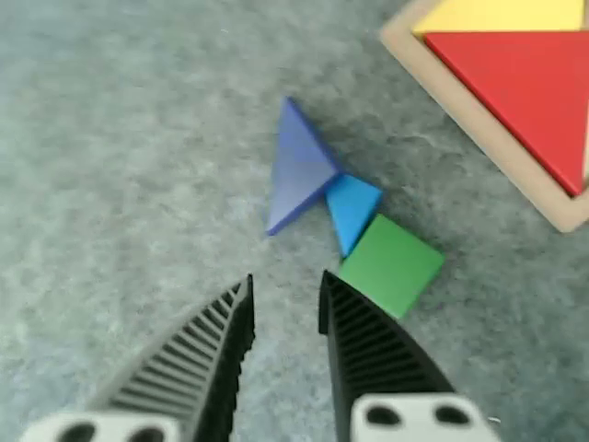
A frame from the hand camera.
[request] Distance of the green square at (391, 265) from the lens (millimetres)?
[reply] about 187 mm
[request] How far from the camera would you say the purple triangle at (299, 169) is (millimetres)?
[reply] about 196 mm
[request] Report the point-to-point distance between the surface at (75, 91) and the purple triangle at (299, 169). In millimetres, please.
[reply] about 146 mm
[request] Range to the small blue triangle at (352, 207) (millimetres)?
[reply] about 195 mm
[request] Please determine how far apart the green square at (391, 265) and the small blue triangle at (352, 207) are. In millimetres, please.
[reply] about 32 mm
